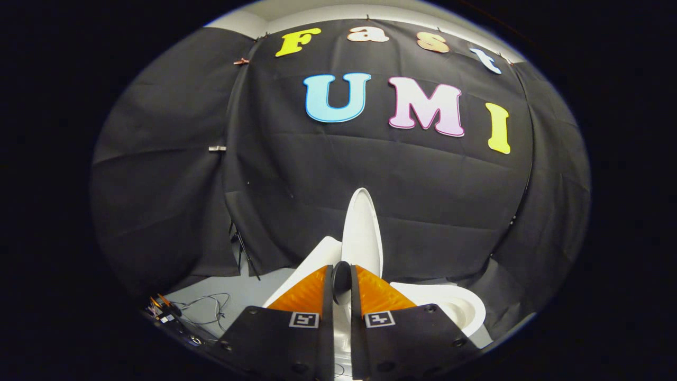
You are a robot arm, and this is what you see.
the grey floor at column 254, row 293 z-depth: 72.2 cm
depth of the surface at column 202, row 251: 73.9 cm
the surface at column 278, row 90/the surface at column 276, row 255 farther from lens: the surface at column 276, row 255
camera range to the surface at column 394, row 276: 86.6 cm
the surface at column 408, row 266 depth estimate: 83.2 cm
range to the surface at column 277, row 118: 75.2 cm
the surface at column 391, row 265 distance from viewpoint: 84.6 cm
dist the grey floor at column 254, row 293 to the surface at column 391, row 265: 78.6 cm
